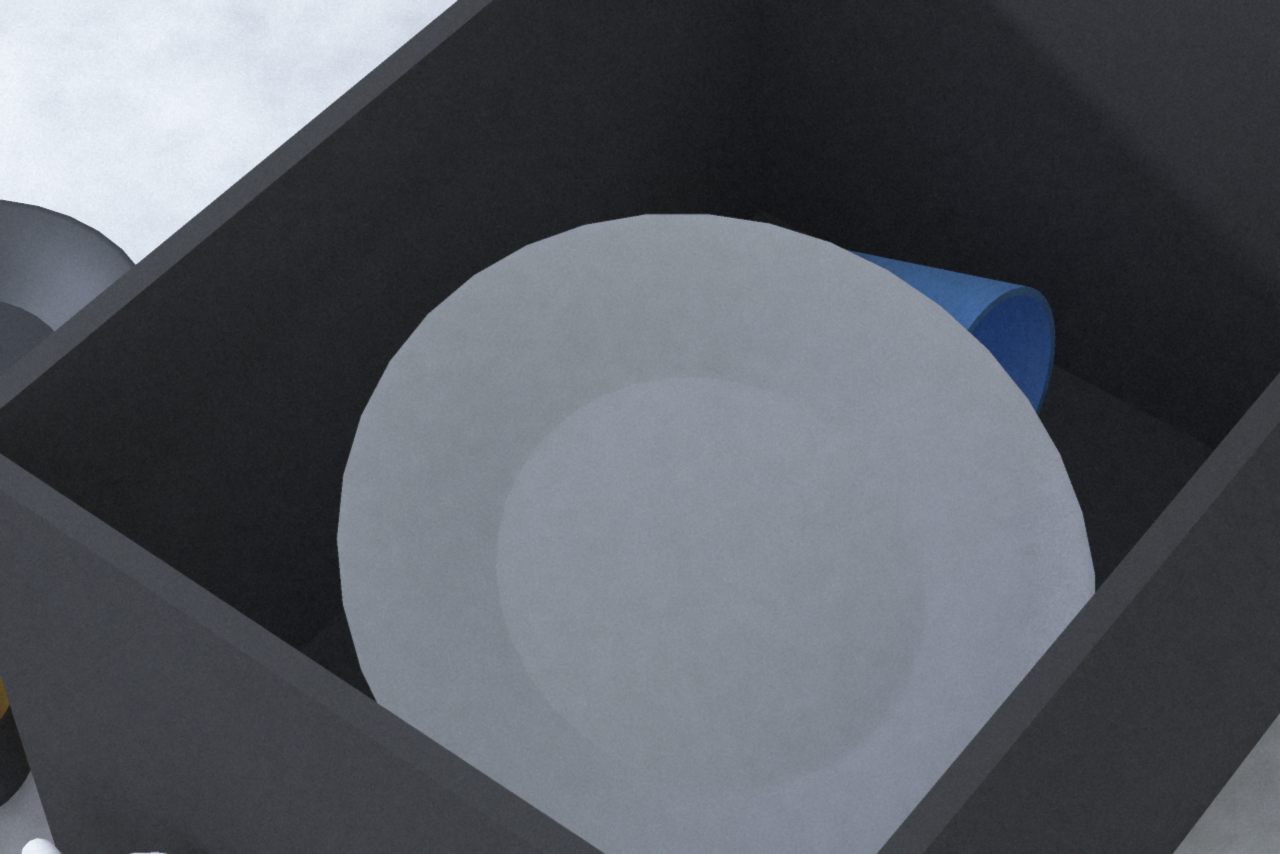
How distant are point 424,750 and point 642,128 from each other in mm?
372

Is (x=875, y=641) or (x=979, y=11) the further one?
(x=979, y=11)

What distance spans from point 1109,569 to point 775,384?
0.546 ft

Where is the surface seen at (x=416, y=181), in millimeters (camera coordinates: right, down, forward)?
(-73, -80, 932)

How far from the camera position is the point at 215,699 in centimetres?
78.4

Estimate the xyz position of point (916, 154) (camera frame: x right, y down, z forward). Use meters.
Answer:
(0.104, -0.103, 1.075)

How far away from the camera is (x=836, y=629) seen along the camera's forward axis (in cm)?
91.8

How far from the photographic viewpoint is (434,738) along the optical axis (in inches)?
33.76

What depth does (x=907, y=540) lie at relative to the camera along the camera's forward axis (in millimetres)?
937

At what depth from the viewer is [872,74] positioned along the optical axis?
1062mm

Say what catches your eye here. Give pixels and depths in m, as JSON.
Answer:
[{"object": "plate", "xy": [703, 537], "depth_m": 0.921}]

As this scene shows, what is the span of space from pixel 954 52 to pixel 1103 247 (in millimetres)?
91

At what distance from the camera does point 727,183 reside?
3.681 feet

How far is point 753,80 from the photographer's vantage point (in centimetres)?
109.8

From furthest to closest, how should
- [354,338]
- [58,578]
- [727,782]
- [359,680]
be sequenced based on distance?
1. [359,680]
2. [354,338]
3. [727,782]
4. [58,578]

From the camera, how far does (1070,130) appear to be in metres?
1.012

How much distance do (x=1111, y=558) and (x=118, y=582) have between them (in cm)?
41.1

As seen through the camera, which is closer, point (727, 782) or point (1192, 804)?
point (727, 782)
